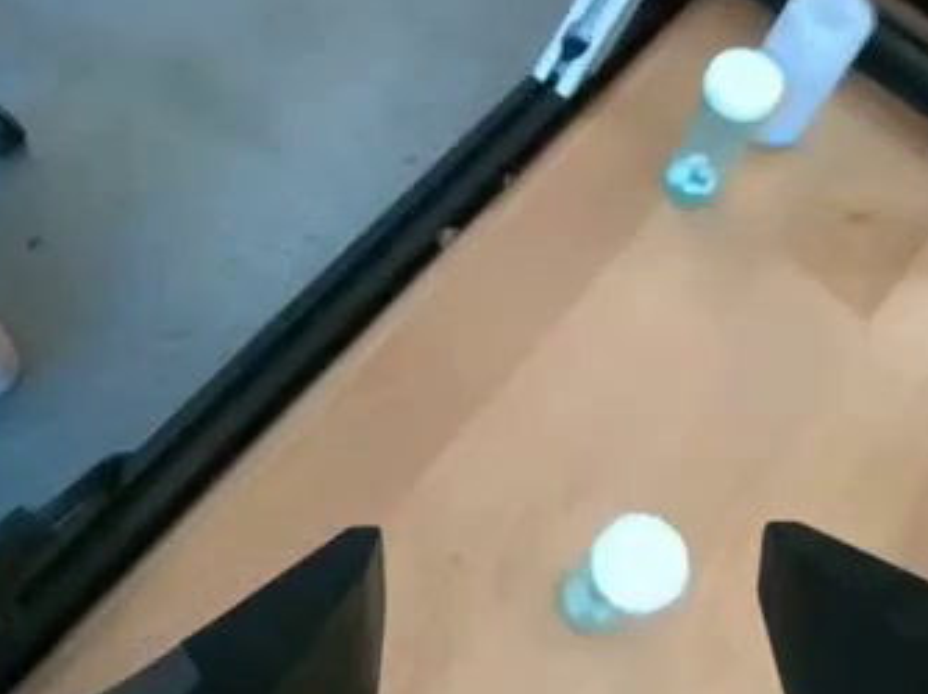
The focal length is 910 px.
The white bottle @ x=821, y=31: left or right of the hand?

Going by the photo, right.

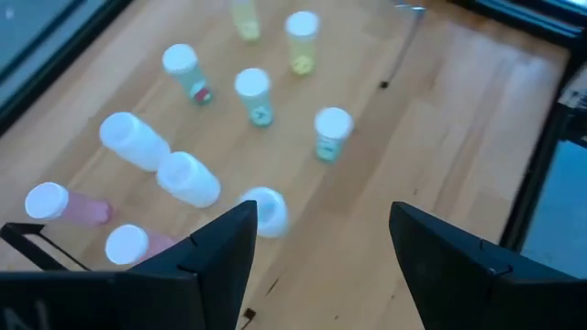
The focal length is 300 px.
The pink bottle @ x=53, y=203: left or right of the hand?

Going by the photo, left.

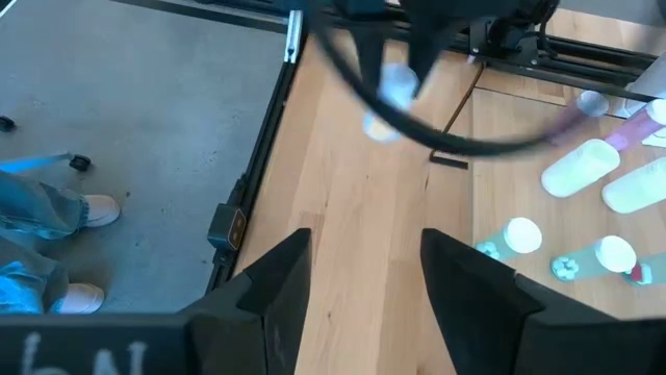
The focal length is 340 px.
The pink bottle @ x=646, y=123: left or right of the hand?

Going by the photo, right.

